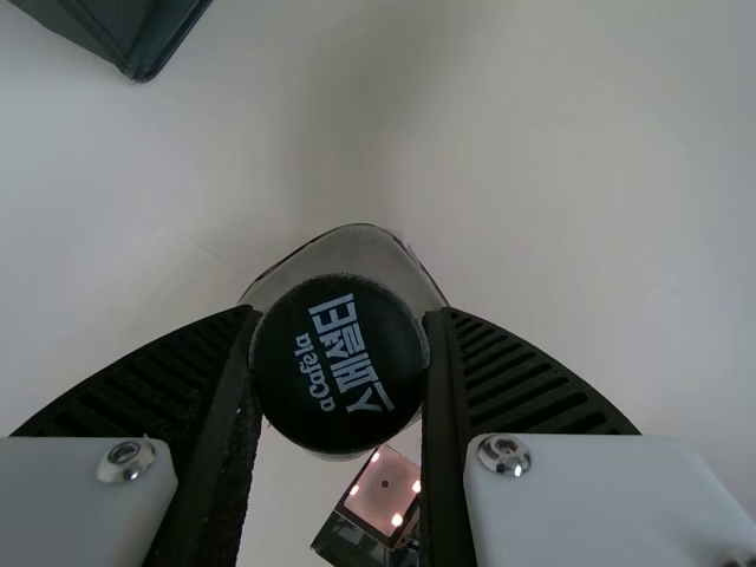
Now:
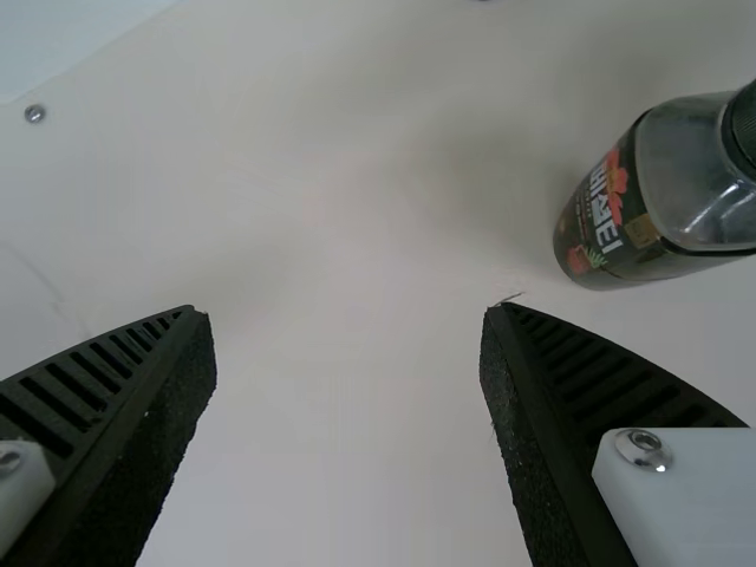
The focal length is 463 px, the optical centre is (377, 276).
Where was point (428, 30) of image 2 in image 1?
[88, 141]
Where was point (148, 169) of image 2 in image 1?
out of view
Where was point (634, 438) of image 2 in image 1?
on the gripper
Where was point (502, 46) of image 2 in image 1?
[176, 129]
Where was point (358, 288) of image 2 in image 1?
hidden
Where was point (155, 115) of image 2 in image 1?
out of view
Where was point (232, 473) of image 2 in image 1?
out of view
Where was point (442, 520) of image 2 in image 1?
out of view
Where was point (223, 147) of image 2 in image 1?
out of view
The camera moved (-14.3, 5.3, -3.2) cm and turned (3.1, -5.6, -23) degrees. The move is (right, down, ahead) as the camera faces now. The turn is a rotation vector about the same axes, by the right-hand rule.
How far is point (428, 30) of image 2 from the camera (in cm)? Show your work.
In image 1: (88, 141)
Lens distortion: small
With the camera's turn undone = (88, 141) rotated by (-3.1, 5.6, 23) degrees = (216, 86)
Shift in x = 216 - 428 = -212 px
Pixels from centre = 216 - 377 = -161 px
Depth = (focal length × move right - pixels from centre × move ahead) / shift = (463 × (-14.3) - (-161) × (-3.2)) / (-212) = (-6620.9 - 515.2) / (-212) = -7136.1 / (-212) = 33.7 cm
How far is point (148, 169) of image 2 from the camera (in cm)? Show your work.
In image 1: out of view, so can't triangulate
Depth ≈ 32.0 cm
